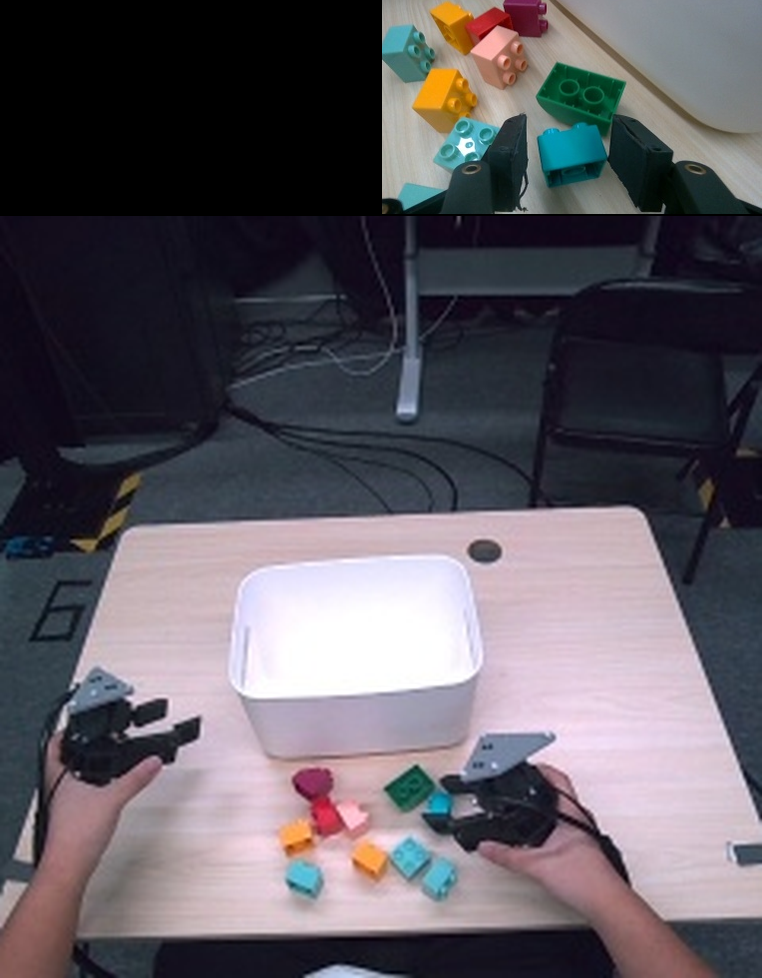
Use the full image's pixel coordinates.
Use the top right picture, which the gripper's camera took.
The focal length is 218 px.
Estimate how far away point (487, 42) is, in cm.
15.1
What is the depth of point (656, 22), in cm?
12.2
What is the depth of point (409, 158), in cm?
14.3
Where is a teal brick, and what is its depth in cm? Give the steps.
Position in the image: (571, 153)
Edges: (541, 159), (603, 147)
Size in pixels = √((603 − 541)² + (159 − 147)²) = 63 px
True size ≈ 2.7 cm
Distance = focal length × true size ÷ size in pixels = 218 × 2.7 ÷ 63 = 9.3 cm
